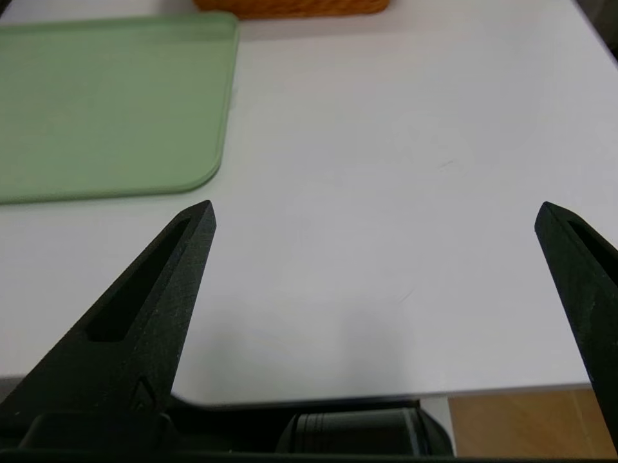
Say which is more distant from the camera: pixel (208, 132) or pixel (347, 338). pixel (208, 132)
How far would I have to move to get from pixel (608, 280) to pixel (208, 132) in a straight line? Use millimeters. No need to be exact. 365 mm
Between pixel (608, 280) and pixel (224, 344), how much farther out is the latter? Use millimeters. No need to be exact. 203 mm
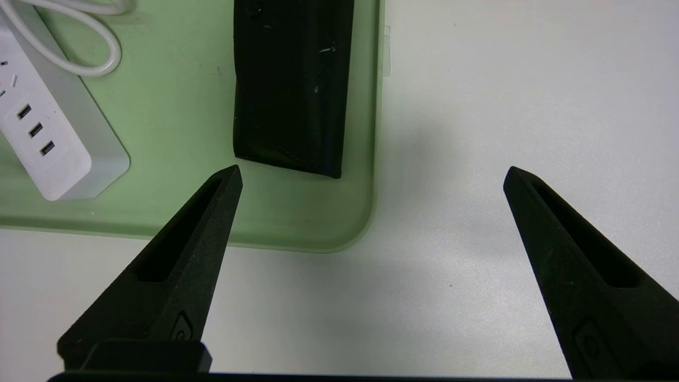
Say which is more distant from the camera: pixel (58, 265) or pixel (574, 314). pixel (58, 265)
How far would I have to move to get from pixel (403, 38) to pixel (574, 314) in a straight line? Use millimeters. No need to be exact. 179 mm
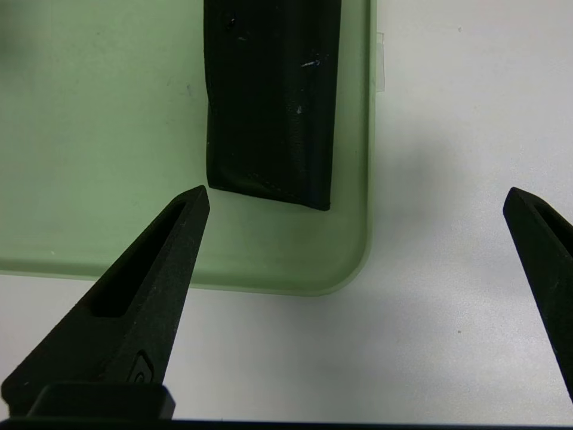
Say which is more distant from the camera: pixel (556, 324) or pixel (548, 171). pixel (548, 171)
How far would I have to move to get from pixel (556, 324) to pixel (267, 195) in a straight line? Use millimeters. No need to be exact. 143 mm
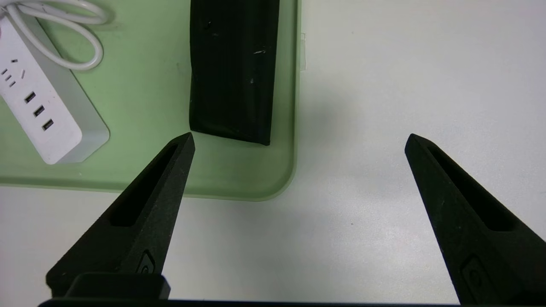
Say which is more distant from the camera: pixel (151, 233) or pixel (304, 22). pixel (304, 22)
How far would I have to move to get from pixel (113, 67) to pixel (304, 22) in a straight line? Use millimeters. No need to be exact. 178 mm
